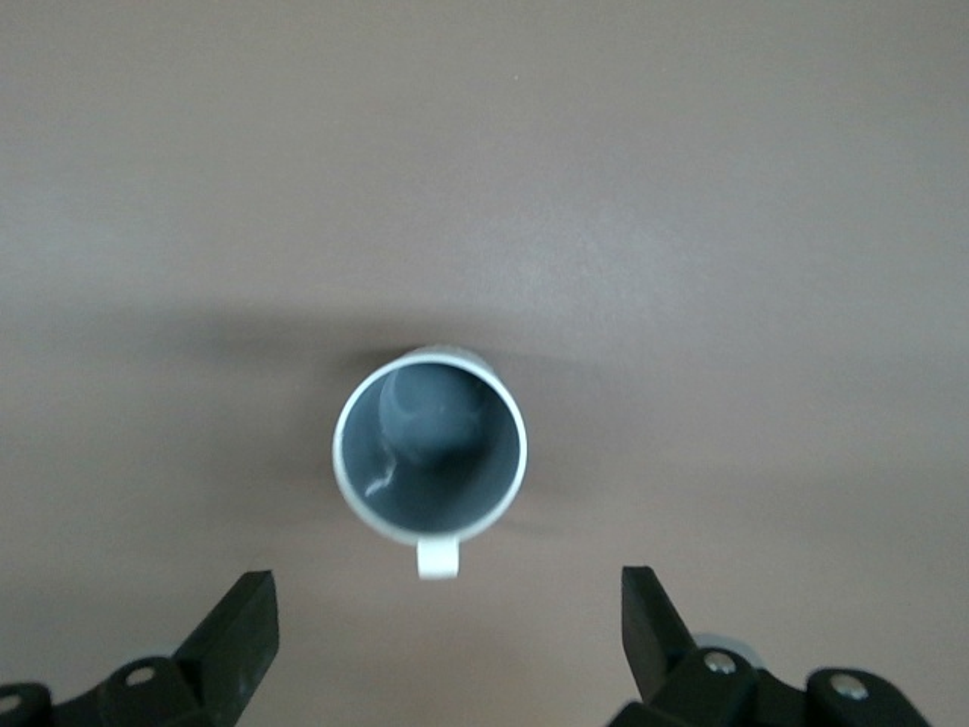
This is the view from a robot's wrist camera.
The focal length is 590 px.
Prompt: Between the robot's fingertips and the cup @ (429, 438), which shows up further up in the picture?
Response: The cup @ (429, 438).

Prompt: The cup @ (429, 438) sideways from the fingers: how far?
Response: Left by 0.9 in.

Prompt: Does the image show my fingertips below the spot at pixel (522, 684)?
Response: No.

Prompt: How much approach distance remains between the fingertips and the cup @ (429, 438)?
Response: 7.4 in.

